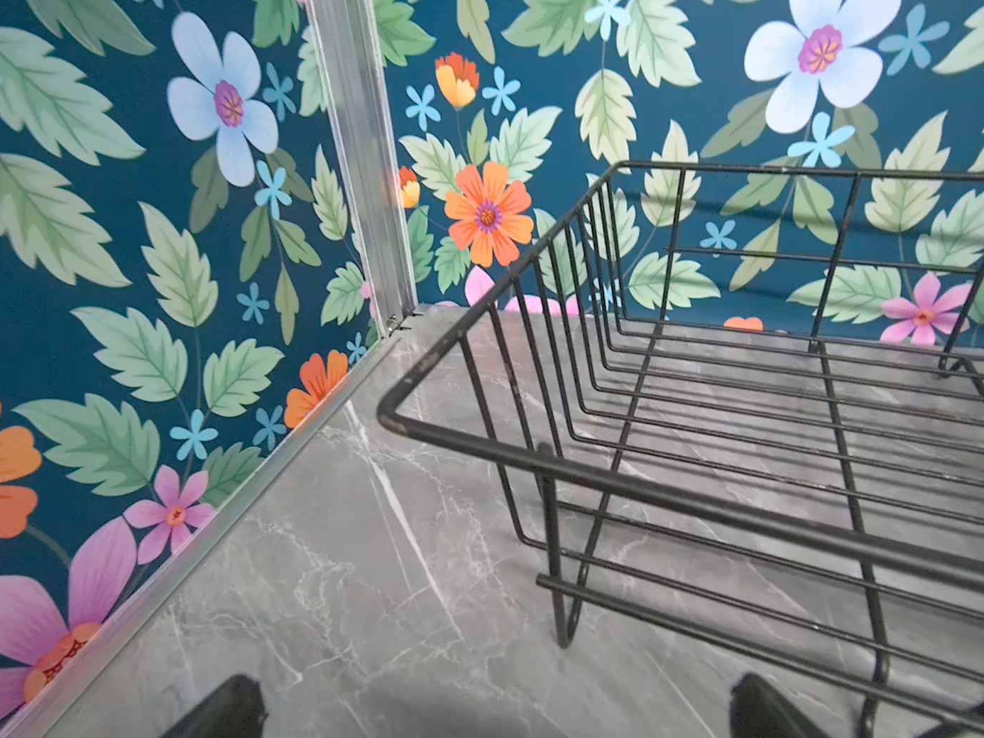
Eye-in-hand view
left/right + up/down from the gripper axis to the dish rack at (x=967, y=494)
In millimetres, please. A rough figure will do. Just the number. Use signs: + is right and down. 251, 53
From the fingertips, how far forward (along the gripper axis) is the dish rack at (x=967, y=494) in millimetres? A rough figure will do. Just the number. 145
